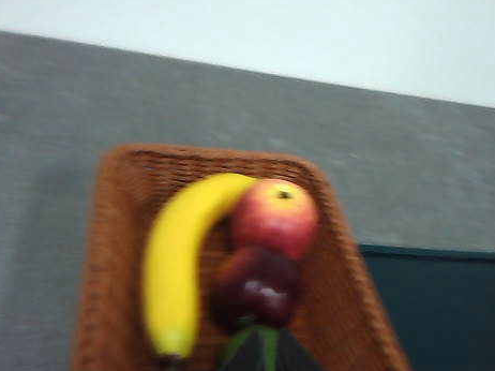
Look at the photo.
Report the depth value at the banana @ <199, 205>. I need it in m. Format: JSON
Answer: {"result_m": 0.387}
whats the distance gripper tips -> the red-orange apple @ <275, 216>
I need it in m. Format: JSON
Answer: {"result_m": 0.249}
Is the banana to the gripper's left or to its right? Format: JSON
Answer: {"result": "left"}
